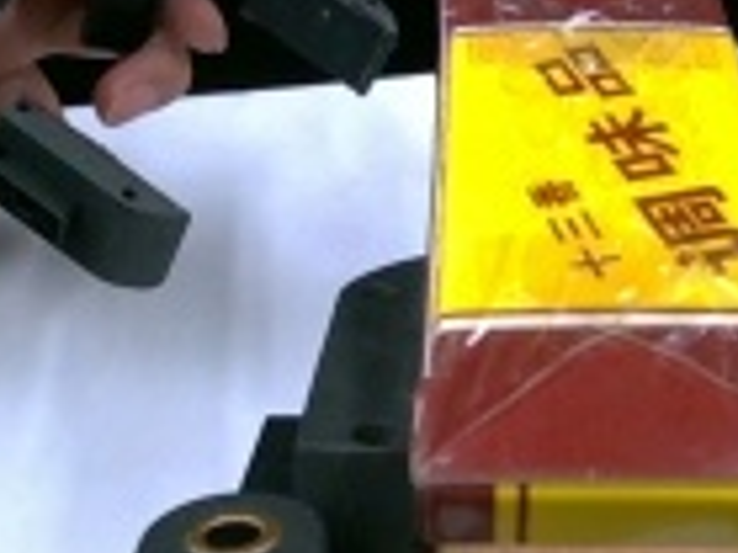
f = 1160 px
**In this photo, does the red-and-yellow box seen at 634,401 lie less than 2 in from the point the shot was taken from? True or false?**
false

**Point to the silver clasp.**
no silver clasp visible

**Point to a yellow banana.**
no yellow banana in view

